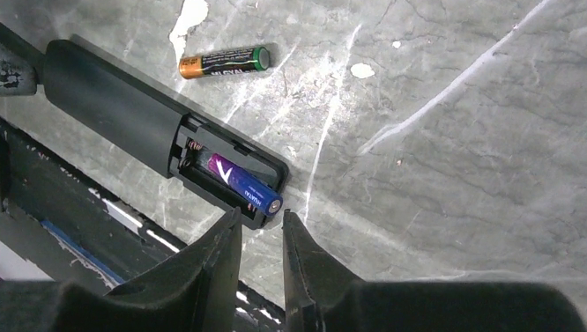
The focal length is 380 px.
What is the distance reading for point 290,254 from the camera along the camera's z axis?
0.098 meters

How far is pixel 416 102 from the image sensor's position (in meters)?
0.141

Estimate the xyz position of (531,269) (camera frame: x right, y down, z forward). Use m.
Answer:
(0.088, 0.038, 0.144)

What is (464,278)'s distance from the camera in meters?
0.156

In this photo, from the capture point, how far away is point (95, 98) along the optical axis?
0.197 metres

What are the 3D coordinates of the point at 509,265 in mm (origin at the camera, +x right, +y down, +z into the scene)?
(81, 38, 146)

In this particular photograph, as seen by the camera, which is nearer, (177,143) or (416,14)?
(416,14)

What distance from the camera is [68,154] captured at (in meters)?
0.248

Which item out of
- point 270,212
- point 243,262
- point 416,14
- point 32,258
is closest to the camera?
point 416,14

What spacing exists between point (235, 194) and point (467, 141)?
0.103m

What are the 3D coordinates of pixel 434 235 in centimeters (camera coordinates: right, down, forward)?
(5.6, 2.8, 15.5)

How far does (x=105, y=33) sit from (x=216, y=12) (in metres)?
0.073

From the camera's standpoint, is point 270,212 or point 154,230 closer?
point 270,212

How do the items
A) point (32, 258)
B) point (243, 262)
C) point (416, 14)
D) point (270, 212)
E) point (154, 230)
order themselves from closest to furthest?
point (416, 14) → point (270, 212) → point (243, 262) → point (154, 230) → point (32, 258)

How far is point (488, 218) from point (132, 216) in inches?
7.87

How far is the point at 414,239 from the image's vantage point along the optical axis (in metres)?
0.160

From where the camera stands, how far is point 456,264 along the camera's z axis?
156mm

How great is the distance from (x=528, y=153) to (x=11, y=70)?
0.666 feet

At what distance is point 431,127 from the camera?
141mm

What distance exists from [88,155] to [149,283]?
193mm

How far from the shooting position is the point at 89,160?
24.0 cm

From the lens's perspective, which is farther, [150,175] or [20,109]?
[20,109]

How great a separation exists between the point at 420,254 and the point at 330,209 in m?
0.042
